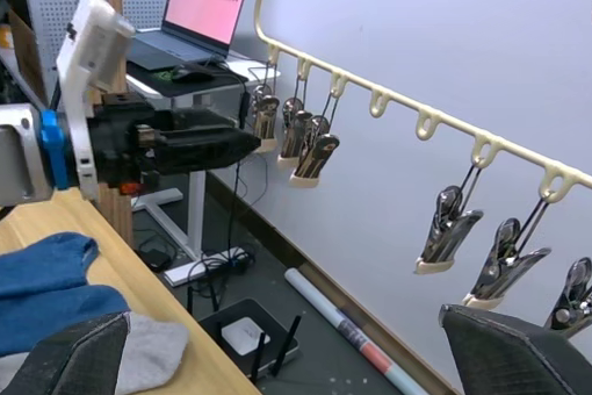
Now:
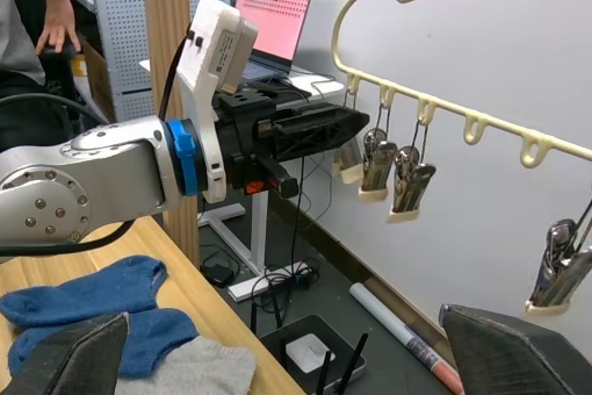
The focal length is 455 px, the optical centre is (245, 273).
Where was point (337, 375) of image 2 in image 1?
[271, 357]
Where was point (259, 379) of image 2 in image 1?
[190, 352]
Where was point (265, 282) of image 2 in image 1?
[201, 267]
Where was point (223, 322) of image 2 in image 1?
[156, 299]
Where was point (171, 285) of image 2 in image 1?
[102, 262]
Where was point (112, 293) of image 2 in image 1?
[39, 270]
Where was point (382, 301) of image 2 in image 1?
[315, 285]
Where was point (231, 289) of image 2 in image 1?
[168, 274]
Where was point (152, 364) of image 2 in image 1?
hidden
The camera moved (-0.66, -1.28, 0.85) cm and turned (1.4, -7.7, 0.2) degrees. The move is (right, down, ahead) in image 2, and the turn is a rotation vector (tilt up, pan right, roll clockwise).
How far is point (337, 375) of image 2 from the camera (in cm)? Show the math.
Same point in image 1: (271, 357)
Lens distortion: small
Corrected for the turn = (271, 357) rotated by (-1.4, 7.7, -0.2) degrees = (334, 370)
Disparity in y = 370 − 375 = -5 px, too small to triangulate
Depth ≈ 112.3 cm
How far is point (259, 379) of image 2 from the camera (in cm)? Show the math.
Same point in image 1: (190, 352)
Lens distortion: small
Corrected for the turn = (190, 352) rotated by (-1.4, 7.7, -0.2) degrees = (252, 363)
Disparity in y = 363 − 379 = -16 px
Pixels from centre = 363 − 273 = 90 px
Depth = (focal length × move down − pixels from centre × move ahead) / disparity = (455 × (-1.28) − 90 × 0.85) / (-16) = (-582.4 − 76.5) / (-16) = -658.9 / (-16) = 41.2 cm
